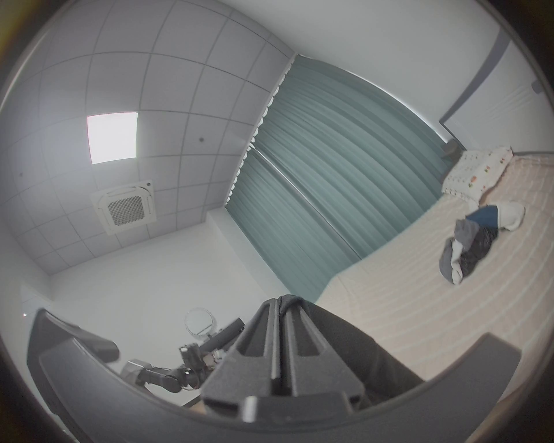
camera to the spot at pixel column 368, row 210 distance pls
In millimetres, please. 1638 millimetres
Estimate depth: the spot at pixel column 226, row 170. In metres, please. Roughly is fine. 2.64 metres
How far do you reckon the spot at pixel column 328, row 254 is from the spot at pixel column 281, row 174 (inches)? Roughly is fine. 56 inches
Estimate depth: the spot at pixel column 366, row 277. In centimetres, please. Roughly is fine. 107 centimetres
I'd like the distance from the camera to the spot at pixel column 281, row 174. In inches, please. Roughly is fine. 89 inches
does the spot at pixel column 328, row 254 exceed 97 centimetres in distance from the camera Yep
